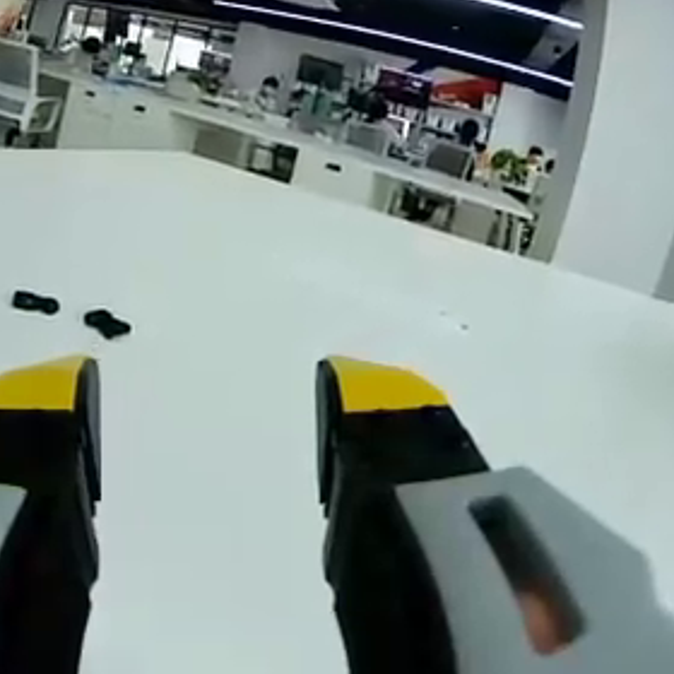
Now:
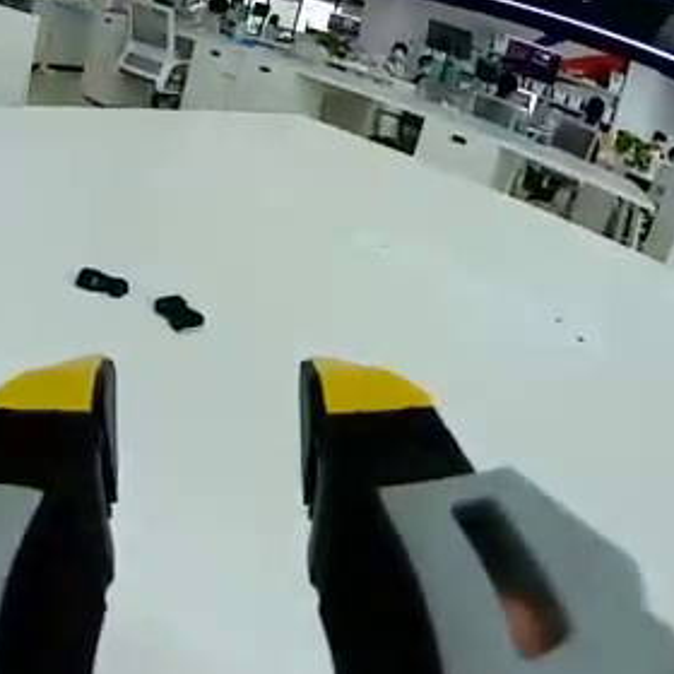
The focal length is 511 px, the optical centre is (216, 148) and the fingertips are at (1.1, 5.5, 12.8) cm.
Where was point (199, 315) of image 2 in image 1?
[125, 324]
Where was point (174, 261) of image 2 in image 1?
[94, 281]
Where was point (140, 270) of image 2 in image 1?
[66, 288]
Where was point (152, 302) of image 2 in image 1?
[82, 316]
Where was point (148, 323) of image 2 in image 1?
[81, 335]
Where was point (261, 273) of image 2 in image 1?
[174, 288]
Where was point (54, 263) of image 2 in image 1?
out of view
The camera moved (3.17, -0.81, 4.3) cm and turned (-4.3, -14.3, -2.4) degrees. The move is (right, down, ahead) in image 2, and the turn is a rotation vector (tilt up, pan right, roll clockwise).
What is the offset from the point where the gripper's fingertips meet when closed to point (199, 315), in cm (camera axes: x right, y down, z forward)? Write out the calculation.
Match in image 1: (125, 324)
Lens distortion: too large to triangulate
Depth by eye: about 30.1 cm
Right of the camera: about -1.1 cm
Down from the camera: about 10.2 cm
Offset = (right, down, depth) - fingertips = (-1.1, 10.2, 30.1) - (1.1, 5.5, 12.8) = (-2.2, 4.7, 17.3) cm
Would closing now pinch that exact spot? no
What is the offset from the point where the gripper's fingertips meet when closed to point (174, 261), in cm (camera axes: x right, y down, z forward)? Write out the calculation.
Match in image 1: (94, 281)
Lens distortion: too large to triangulate
Depth by eye: about 37.4 cm
Right of the camera = (x - centre x) * depth / focal length = (174 - 216) * 37.4 / 511 = -3.1 cm
Down from the camera = (y - centre y) * depth / focal length = (261 - 148) * 37.4 / 511 = 8.3 cm
Offset = (right, down, depth) - fingertips = (-3.1, 8.3, 37.4) - (1.1, 5.5, 12.8) = (-4.2, 2.8, 24.6) cm
Would closing now pinch that exact spot? no
